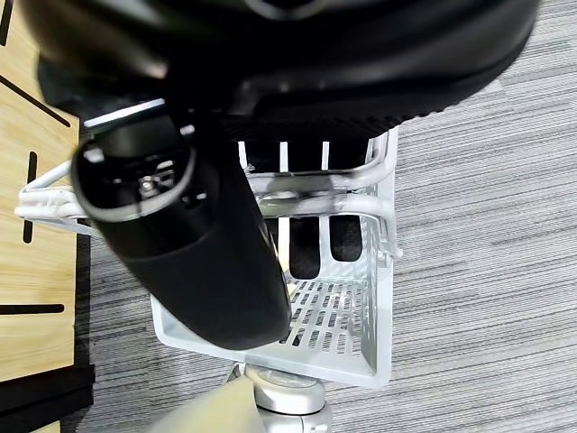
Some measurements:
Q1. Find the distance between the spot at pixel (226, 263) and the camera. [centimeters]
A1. 6.1 cm, roughly.

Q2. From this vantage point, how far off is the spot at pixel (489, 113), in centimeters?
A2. Approximately 65.1 cm.

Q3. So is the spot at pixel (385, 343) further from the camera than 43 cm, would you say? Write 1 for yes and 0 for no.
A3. 0

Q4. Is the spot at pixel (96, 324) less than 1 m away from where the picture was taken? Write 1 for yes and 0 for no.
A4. 1

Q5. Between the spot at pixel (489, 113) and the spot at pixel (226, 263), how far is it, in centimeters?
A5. Close to 81.9 cm.

